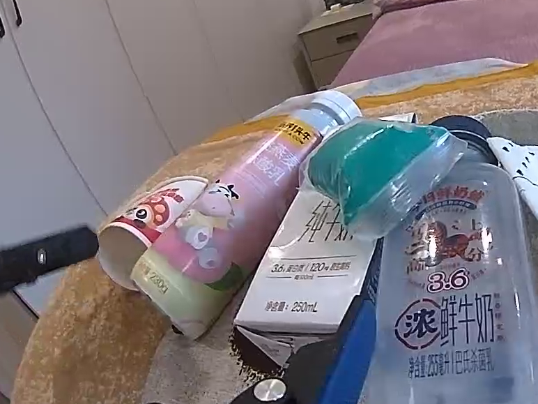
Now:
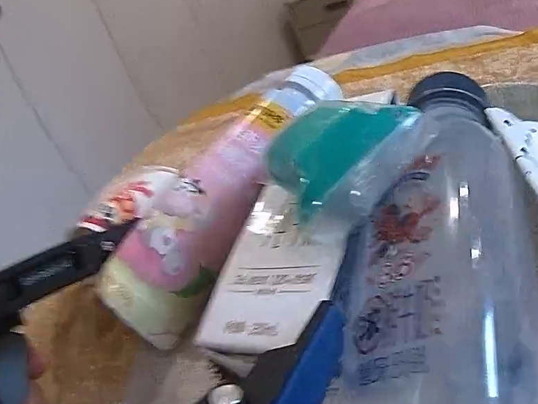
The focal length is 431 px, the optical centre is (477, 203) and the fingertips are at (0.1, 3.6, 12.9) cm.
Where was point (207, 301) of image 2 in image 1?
[238, 293]
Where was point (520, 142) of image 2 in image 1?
[517, 165]
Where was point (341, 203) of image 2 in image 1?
[383, 208]
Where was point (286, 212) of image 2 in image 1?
[319, 214]
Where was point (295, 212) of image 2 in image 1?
[333, 213]
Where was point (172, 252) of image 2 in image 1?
[207, 248]
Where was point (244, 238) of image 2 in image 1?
[276, 238]
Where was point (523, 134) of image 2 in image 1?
[521, 157]
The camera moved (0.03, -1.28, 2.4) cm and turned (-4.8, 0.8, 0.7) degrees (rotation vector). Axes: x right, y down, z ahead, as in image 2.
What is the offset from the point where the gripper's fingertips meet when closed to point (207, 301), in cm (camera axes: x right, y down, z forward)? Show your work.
Same point in image 1: (238, 293)
Lens distortion: significant, but it mostly cancels in the depth
Corrected for the turn = (238, 293) rotated by (4.8, -0.8, -0.7) degrees = (234, 259)
Disparity in y = 259 - 301 = -42 px
Pixels from centre = 259 - 203 = 56 px
Depth = (focal length × move down - pixels from centre × move ahead) / disparity = (431 × (-1.28) - 56 × 2.4) / (-42) = (-551.68 - 134.4) / (-42) = -686.08 / (-42) = 16.3 cm
Right of the camera ≈ -12.2 cm
Down from the camera ≈ 4.4 cm
Offset = (right, down, depth) - fingertips = (-12.2, 4.4, 16.3) - (0.1, 3.6, 12.9) = (-12.3, 0.8, 3.4) cm
Between the fingers? no
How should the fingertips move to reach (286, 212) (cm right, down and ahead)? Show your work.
Same point in image 1: (319, 214)
Lens distortion: significant, but it mostly cancels in the depth
Corrected for the turn = (319, 214) rotated by (4.8, -0.8, -0.7) degrees = (312, 180)
Disparity in y = 180 - 212 = -32 px
Pixels from centre = 180 - 203 = -23 px
Depth = (focal length × move down - pixels from centre × move ahead) / disparity = (431 × (-1.28) - (-23) × 2.4) / (-32) = (-551.68 - (-55.2)) / (-32) = -496.48 / (-32) = 15.5 cm
Right of the camera ≈ -7.4 cm
Down from the camera ≈ 0.3 cm
Offset = (right, down, depth) - fingertips = (-7.4, 0.3, 15.5) - (0.1, 3.6, 12.9) = (-7.5, -3.3, 2.6) cm
Between the fingers? no
